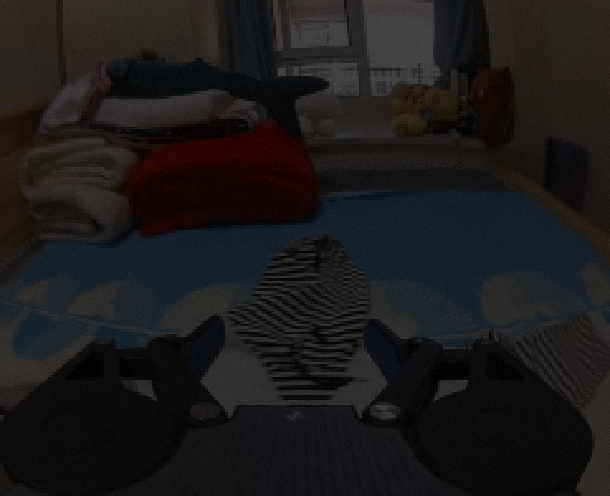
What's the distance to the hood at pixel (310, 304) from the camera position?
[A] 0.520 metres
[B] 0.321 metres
[A]
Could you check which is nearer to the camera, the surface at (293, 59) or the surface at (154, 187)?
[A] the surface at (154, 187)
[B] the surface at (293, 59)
[A]
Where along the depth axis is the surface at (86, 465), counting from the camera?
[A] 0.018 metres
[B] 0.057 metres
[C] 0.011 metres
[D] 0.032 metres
[D]
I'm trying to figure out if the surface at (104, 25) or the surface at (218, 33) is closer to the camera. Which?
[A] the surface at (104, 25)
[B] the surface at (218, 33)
[A]
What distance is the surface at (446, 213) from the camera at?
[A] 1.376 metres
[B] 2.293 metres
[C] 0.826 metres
[C]
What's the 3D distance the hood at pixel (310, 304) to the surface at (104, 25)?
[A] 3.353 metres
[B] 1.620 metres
[B]
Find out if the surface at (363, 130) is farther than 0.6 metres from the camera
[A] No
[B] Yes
[B]
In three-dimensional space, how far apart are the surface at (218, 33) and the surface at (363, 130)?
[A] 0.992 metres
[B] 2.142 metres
[A]
